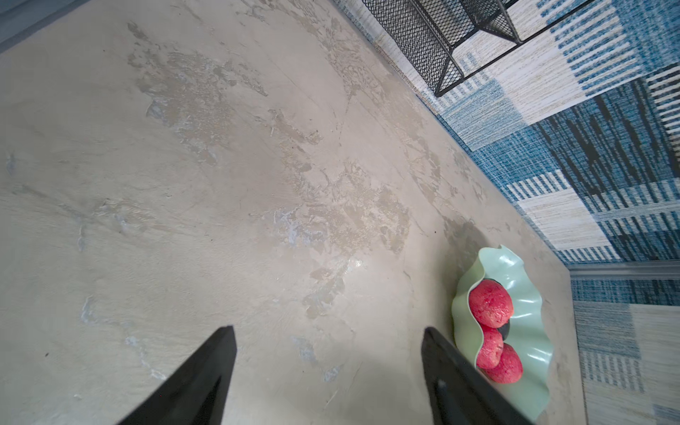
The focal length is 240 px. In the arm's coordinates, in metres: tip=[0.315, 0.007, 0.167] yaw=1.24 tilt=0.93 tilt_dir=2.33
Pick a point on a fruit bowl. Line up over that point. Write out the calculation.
Fruit bowl: at (497, 264)
Spot straight below the gripper: (234, 315)
Gap right in the picture ≈ 0.414 m
Gap up in the picture ≈ 0.059 m
Picture right, in the arm's axes = (cos(yaw), sin(yaw)) = (cos(1.24), sin(1.24)) = (0.325, 0.946)
Picture up, in the arm's axes = (-sin(yaw), cos(yaw)) = (-0.946, 0.325)
Move = gap right × picture right + gap up × picture up = 0.414 × (0.325, 0.946) + 0.059 × (-0.946, 0.325) = (0.079, 0.411) m
Goal = tip + move = (0.315, 0.007) + (0.079, 0.411) = (0.394, 0.418) m
Distance to move = √(0.079² + 0.411²) = 0.419 m
Lined up already (within 0.02 m)? 0.419 ≥ 0.02, so no
